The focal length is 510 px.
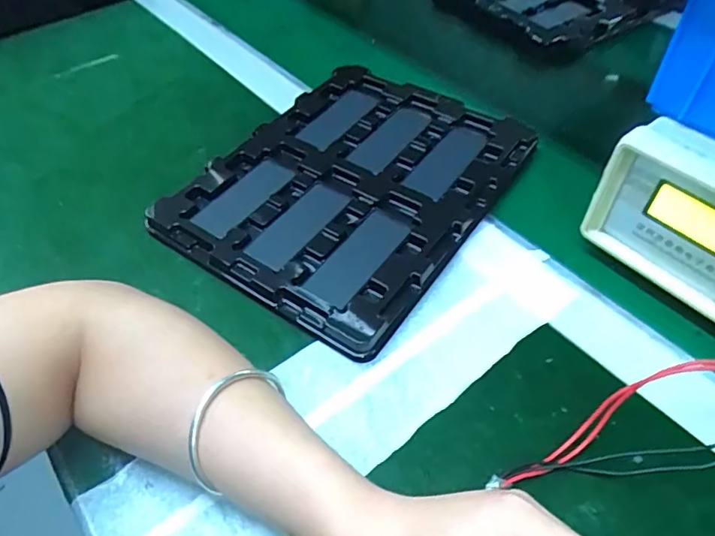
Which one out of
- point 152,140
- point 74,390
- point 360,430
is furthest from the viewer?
point 152,140

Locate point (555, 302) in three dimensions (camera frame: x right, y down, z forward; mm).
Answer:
(141, 24, 365)

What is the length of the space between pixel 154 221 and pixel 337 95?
0.236 meters

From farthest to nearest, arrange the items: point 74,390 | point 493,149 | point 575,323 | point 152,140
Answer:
1. point 152,140
2. point 493,149
3. point 575,323
4. point 74,390

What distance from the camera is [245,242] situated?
39.2 centimetres

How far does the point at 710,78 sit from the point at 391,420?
27.8 cm

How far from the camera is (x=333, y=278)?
0.366 meters

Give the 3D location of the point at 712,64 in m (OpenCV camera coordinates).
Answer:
(0.207, -0.119, 0.298)

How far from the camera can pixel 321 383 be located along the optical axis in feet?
1.093

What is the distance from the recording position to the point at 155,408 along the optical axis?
0.843 ft

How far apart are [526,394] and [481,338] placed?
0.152 feet

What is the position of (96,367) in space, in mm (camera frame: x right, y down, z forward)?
(-134, 51, 262)

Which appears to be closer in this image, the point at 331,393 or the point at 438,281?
the point at 331,393

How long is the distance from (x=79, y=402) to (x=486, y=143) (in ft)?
1.232

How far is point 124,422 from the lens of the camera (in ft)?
0.874

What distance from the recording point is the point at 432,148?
46.0cm

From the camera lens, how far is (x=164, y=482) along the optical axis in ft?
0.957

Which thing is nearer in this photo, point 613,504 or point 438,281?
point 613,504

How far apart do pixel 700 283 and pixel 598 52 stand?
1.330ft

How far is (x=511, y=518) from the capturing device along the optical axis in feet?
0.682

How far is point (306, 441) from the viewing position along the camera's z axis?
0.256 m

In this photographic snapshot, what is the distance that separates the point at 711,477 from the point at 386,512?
0.620 ft

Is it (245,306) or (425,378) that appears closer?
(425,378)
